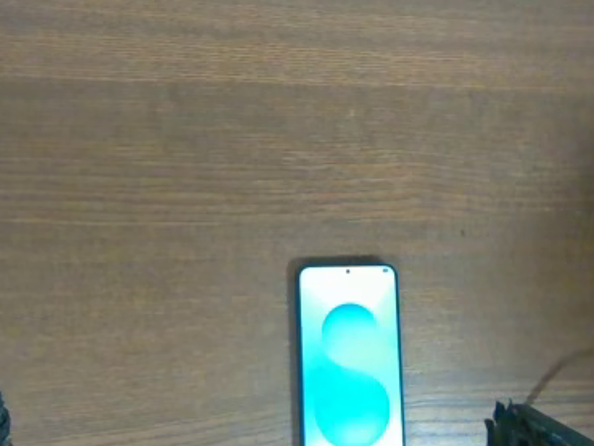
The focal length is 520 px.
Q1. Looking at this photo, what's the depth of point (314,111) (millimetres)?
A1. 408 millimetres

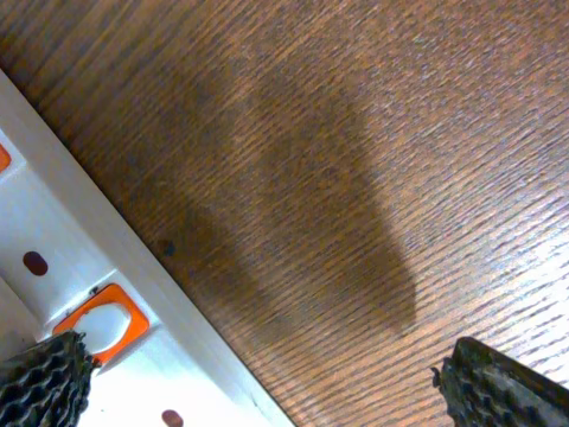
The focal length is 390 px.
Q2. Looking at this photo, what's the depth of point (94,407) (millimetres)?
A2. 102 millimetres

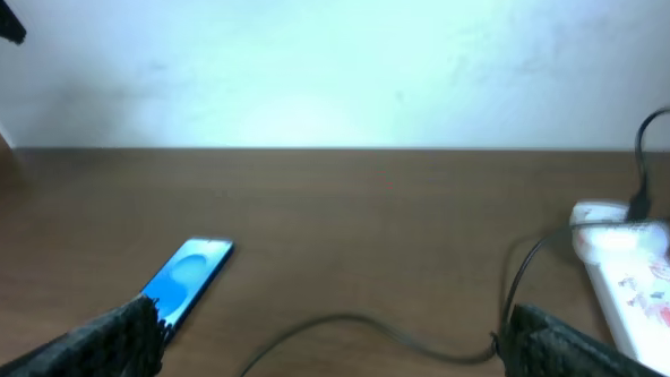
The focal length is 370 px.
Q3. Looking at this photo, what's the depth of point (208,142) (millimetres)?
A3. 770 millimetres

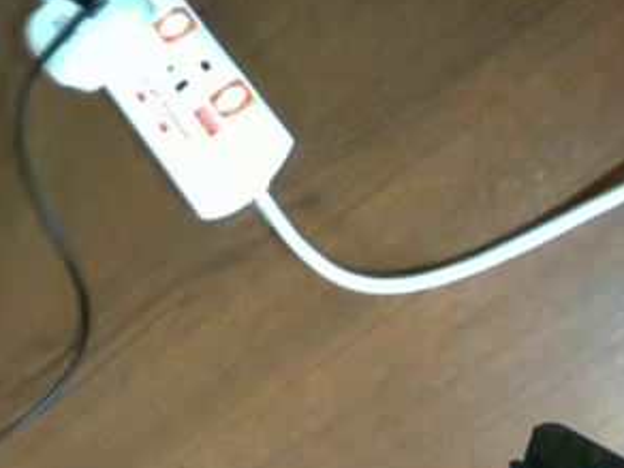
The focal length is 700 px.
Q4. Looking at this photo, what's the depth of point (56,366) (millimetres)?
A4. 424 millimetres

